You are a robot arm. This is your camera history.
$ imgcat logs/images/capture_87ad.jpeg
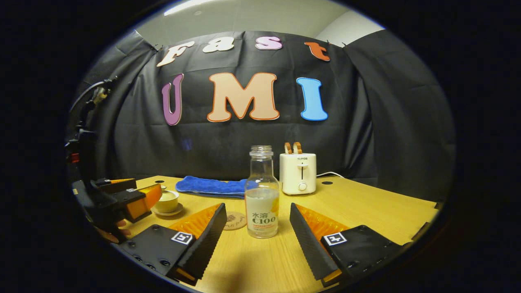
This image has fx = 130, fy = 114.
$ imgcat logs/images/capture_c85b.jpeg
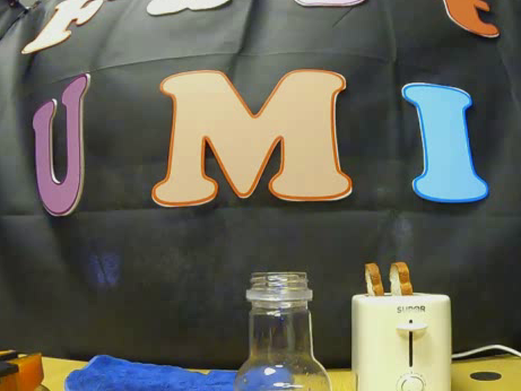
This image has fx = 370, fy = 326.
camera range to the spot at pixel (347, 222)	740 mm
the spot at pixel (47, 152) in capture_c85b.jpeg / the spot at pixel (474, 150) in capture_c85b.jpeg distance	1067 mm
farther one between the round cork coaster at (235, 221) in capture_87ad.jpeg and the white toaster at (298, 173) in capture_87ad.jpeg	the white toaster
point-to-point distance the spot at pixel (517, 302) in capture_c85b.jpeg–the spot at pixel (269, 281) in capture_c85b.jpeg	733 mm
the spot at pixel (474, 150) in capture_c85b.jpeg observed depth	742 mm
